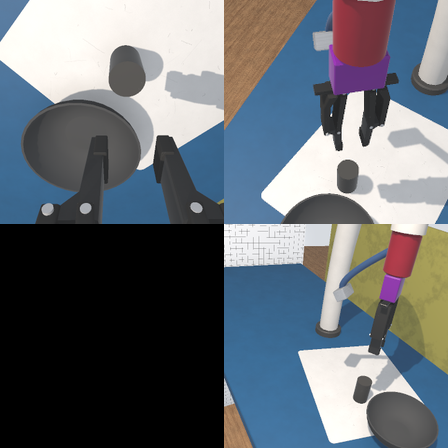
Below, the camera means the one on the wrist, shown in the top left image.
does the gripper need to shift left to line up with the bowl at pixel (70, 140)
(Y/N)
Y.
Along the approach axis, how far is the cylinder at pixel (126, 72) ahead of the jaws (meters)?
Approx. 0.101 m.
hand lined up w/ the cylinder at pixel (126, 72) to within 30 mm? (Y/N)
Y.
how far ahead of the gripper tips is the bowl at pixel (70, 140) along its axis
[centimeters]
Approx. 15.9 cm.
